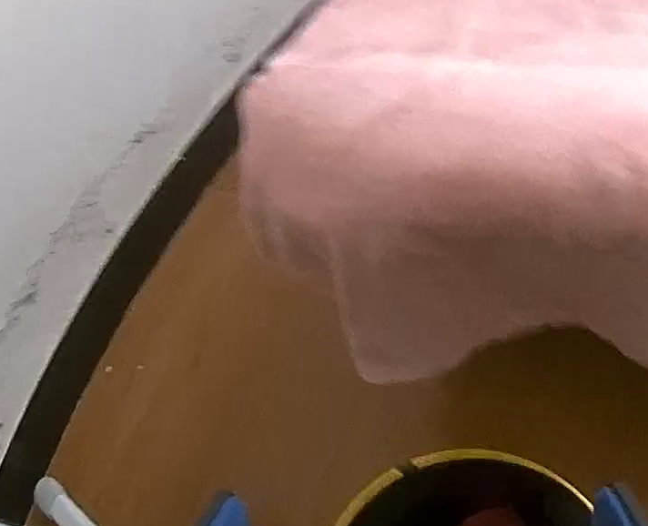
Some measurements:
**What's the depth of the surface at column 78, row 212 in this frame?
a: 620 millimetres
b: 996 millimetres
c: 386 millimetres**
b: 996 millimetres

**What's the depth of the surface at column 324, row 502 in this frame?
a: 993 millimetres
b: 1963 millimetres
c: 706 millimetres
d: 1396 millimetres**
c: 706 millimetres

**What's the depth of the surface at column 36, row 452 in this frame?
a: 568 millimetres
b: 196 millimetres
c: 967 millimetres
d: 334 millimetres**
c: 967 millimetres

**What's the depth of the surface at column 602, row 222 in this frame?
a: 283 millimetres
b: 403 millimetres
c: 573 millimetres
d: 199 millimetres**
a: 283 millimetres

**What's the depth of the surface at column 185, row 236 in this frame?
a: 1156 millimetres
b: 1619 millimetres
c: 825 millimetres
d: 2269 millimetres**
a: 1156 millimetres

**What's the depth of the surface at column 582, row 376 in this frame?
a: 1521 millimetres
b: 2320 millimetres
c: 998 millimetres
d: 654 millimetres**
d: 654 millimetres

**Less than 2100 millimetres between the lens and the surface at column 184, row 211?
a: No
b: Yes**
b: Yes

